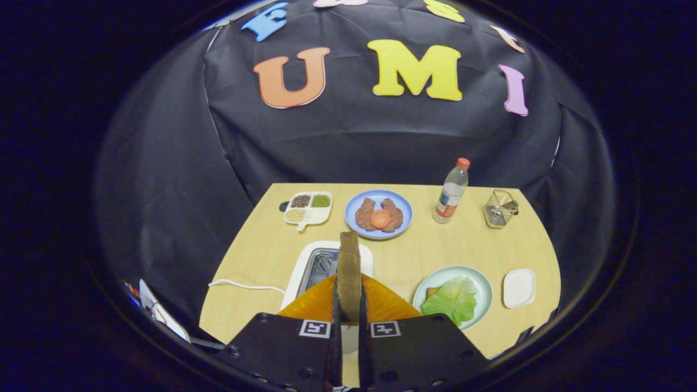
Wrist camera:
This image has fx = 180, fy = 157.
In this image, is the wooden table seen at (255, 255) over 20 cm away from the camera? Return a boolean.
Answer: true
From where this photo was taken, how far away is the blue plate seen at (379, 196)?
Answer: ~58.6 cm
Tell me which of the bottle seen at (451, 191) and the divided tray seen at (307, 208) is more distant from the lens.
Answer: the divided tray
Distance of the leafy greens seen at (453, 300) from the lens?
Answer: ~27.0 cm
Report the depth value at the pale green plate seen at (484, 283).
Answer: ~28.5 cm
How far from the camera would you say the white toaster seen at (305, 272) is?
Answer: ~23.5 cm
